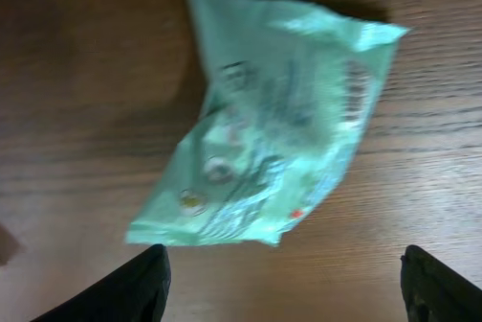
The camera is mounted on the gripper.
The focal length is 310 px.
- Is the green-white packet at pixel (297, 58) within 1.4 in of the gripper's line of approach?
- No
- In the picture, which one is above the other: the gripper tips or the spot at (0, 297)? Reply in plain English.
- In the picture, the gripper tips are above the spot at (0, 297).
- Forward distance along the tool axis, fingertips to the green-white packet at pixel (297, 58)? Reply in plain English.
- About 1.8 in.
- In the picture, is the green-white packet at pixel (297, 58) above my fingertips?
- Yes.
